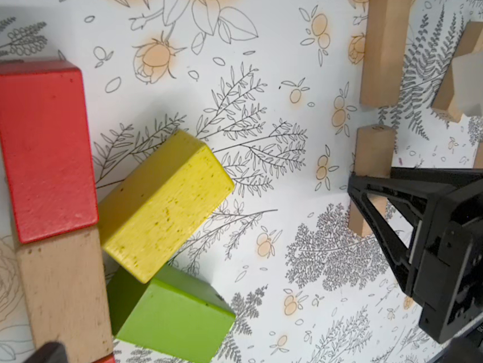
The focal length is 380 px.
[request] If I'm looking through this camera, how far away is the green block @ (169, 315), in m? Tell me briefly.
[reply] Roughly 0.18 meters from the viewpoint.
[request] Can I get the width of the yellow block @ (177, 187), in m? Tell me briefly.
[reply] About 0.04 meters, judging by the image.
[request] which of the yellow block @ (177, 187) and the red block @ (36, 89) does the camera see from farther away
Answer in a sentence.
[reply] The yellow block sits farther back.
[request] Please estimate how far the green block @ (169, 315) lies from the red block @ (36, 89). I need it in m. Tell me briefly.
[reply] Looks like 0.11 meters.
